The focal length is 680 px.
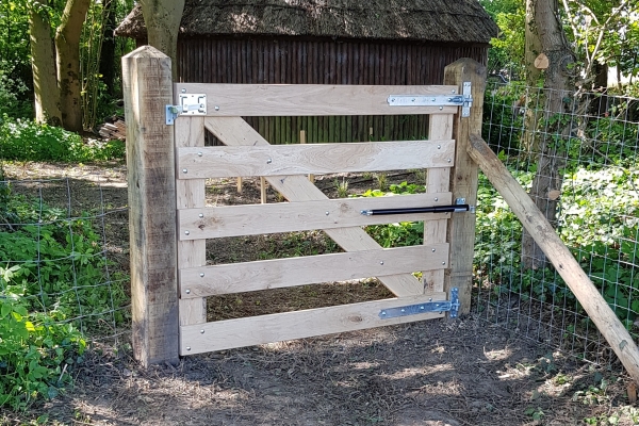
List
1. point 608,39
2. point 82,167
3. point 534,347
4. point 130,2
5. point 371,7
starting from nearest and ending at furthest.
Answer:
point 534,347 < point 608,39 < point 82,167 < point 371,7 < point 130,2

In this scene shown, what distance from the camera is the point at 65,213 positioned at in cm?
698

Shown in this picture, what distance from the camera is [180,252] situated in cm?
426

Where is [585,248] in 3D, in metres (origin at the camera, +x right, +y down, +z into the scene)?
(2.08, 0.28, 5.29)

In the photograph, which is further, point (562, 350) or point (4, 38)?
point (4, 38)

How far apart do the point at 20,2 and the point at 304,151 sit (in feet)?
41.4

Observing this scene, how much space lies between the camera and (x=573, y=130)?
5.30m

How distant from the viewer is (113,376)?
164 inches

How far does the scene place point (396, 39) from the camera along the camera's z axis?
49.6 feet

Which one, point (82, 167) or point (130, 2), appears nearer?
point (82, 167)

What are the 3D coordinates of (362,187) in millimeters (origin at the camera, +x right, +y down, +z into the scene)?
(670, -389, 10500)

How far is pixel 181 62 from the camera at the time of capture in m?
14.9

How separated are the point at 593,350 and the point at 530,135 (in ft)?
6.28

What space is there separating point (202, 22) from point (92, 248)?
976 cm

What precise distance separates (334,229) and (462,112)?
4.36 feet

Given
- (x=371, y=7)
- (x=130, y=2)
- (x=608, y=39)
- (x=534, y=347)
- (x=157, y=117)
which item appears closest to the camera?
(x=157, y=117)

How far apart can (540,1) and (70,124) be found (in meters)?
13.9

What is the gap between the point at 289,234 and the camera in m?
7.69

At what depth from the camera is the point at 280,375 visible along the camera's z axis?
174 inches

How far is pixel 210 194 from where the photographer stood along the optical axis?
1030cm

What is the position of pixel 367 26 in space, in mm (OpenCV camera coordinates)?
(1062, -4096, 14805)

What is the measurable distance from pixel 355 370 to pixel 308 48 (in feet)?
36.8

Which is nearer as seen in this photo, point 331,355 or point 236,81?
point 331,355
